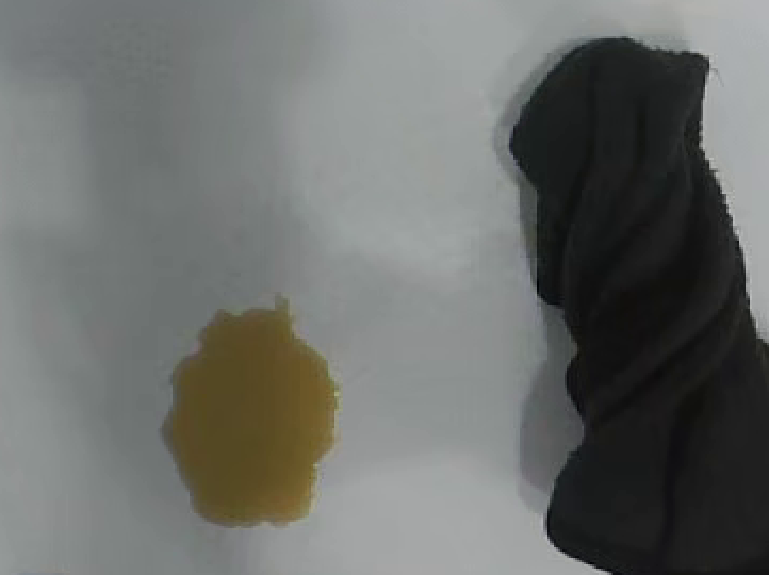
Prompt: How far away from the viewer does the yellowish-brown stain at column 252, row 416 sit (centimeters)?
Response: The depth is 29.2 cm.

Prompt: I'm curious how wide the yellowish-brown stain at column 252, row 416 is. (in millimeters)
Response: Best guess: 48 mm.

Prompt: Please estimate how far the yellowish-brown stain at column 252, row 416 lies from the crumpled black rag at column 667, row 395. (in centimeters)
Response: It's about 11.5 cm.

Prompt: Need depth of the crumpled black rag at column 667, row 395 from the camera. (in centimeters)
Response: 23.5 cm.

